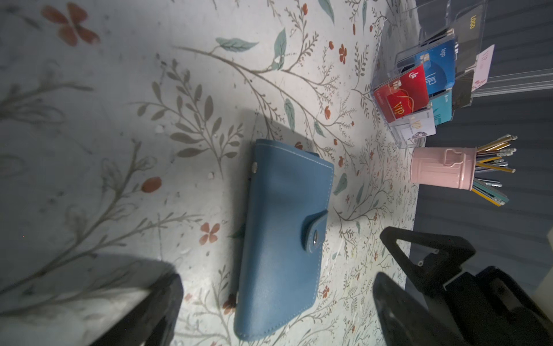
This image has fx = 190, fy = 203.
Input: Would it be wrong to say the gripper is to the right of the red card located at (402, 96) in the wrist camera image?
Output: yes
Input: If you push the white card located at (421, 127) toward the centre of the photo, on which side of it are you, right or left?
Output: right
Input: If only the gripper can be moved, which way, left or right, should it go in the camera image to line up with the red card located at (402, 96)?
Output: right
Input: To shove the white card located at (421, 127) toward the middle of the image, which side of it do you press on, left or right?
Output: right
